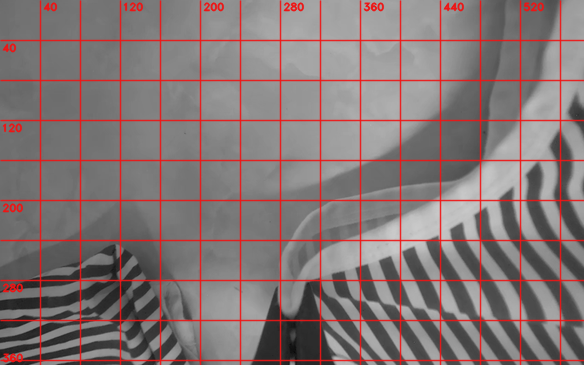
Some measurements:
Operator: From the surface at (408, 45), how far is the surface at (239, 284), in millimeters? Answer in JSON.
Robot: {"estimate_mm": 136}
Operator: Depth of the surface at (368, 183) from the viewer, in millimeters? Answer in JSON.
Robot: {"estimate_mm": 109}
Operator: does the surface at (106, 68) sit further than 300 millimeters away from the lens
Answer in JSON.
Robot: {"estimate": false}
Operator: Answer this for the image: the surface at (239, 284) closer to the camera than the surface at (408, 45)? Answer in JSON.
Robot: {"estimate": false}
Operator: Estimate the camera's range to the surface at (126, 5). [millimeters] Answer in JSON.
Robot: {"estimate_mm": 115}
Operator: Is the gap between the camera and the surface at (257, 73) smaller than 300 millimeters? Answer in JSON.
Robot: {"estimate": true}
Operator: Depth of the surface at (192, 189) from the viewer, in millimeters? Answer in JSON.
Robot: {"estimate_mm": 124}
